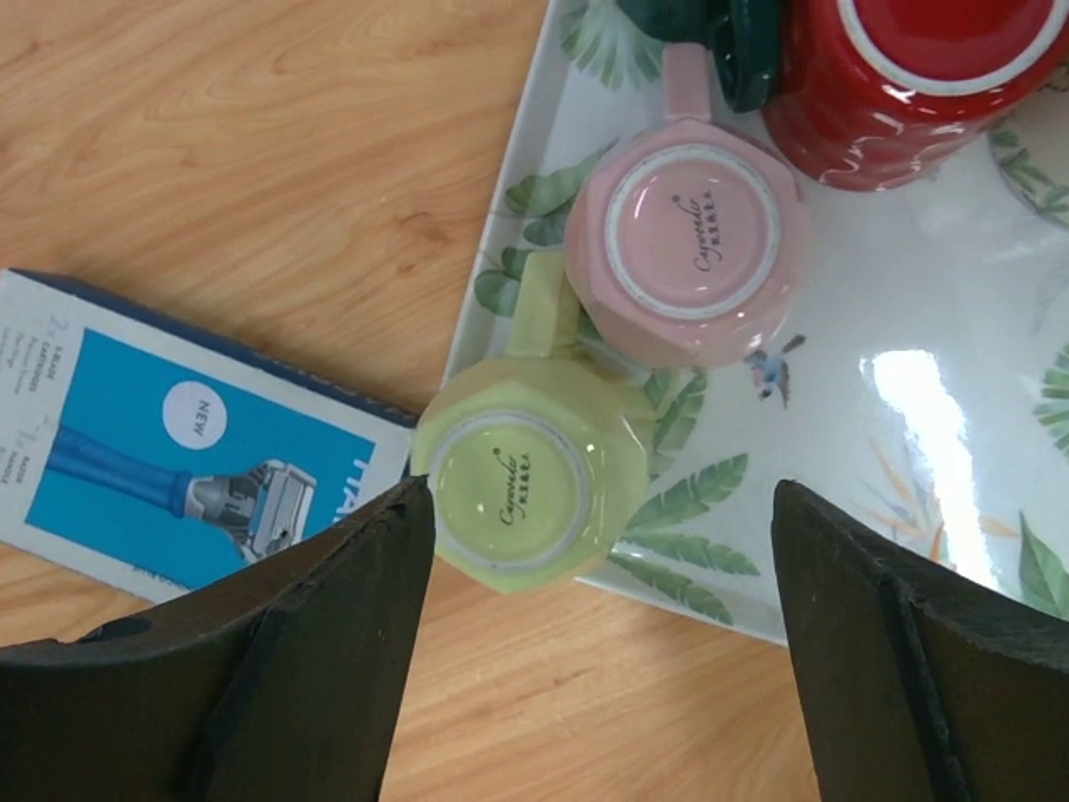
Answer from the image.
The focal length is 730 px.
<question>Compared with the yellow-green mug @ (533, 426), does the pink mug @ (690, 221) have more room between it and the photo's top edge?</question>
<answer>no</answer>
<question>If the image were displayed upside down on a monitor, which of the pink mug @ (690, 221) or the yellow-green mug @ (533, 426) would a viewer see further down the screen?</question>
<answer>the pink mug</answer>
